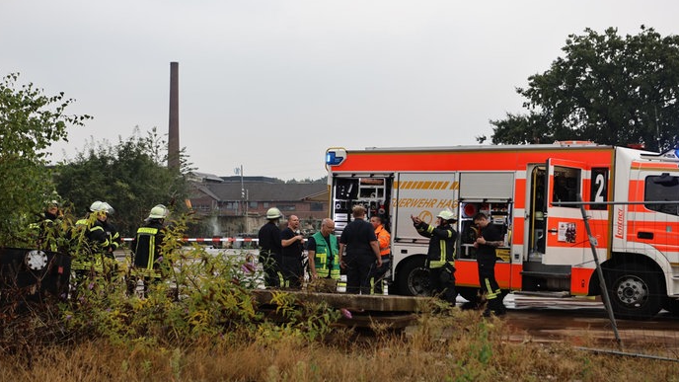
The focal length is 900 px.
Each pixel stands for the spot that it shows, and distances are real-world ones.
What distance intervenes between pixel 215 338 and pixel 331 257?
18.0 ft

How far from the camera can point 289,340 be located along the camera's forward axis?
755cm

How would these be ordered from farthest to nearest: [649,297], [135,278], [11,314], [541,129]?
[541,129], [649,297], [135,278], [11,314]

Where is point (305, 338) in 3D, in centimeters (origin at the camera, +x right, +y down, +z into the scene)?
(-30, 129, 790)

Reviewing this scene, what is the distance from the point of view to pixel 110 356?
7093 mm

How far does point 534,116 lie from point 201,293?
38.3 m

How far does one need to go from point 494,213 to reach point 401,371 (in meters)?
7.45

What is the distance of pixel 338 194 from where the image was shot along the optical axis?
15.7m

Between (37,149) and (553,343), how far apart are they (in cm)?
504

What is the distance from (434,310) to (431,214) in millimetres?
5899

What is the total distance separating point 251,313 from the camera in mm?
7823

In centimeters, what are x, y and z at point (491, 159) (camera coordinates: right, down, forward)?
(242, -50, 1429)

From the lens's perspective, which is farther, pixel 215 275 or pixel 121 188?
pixel 121 188

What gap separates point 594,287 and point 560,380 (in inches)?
244

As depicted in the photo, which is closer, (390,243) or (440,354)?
(440,354)

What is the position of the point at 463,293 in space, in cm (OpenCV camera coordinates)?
(215, 178, 1561)

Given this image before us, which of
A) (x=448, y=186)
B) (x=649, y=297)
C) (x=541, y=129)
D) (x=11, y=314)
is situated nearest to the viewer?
(x=11, y=314)

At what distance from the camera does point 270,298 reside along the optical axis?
8.32 metres

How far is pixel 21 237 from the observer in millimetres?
8057

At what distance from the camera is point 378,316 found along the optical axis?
844 cm

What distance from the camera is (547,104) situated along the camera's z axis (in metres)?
43.3

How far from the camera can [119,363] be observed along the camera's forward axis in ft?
22.6

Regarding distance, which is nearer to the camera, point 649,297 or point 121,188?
point 649,297
